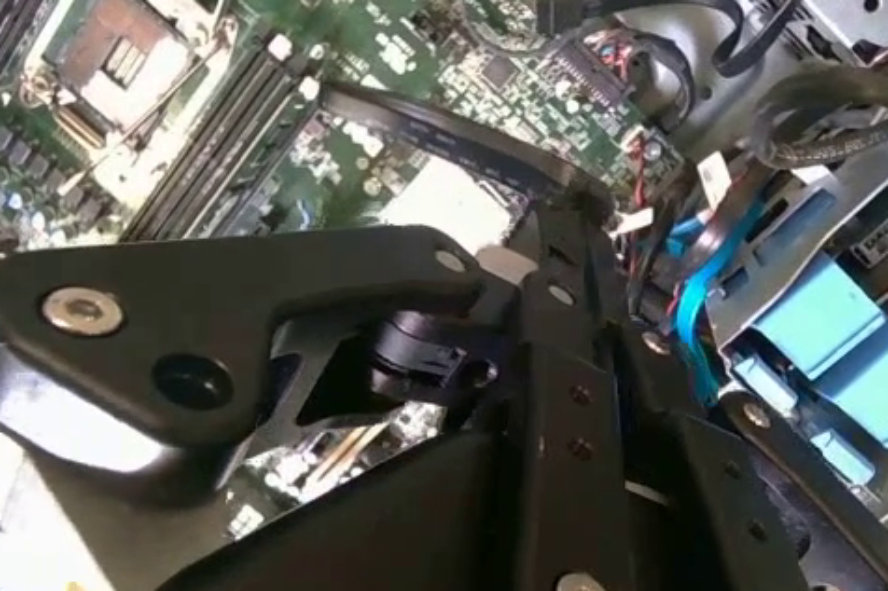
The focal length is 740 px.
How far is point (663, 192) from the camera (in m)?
0.321
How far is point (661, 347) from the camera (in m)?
0.123
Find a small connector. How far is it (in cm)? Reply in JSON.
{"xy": [562, 13], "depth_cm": 28.4}
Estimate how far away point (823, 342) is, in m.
0.197
